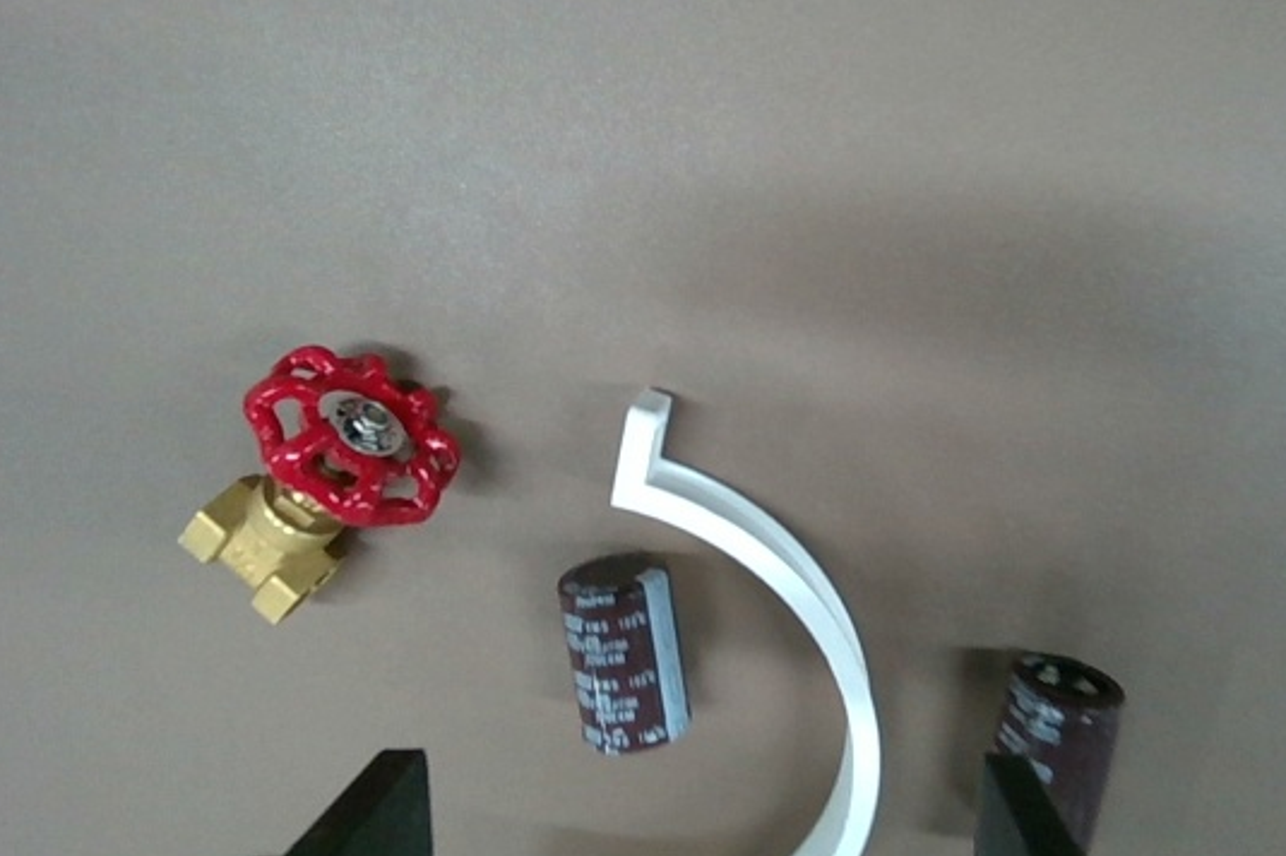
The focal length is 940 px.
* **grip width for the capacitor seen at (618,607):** 3 centimetres.
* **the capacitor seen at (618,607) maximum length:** 5 centimetres.
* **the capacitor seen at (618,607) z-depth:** 23 centimetres.
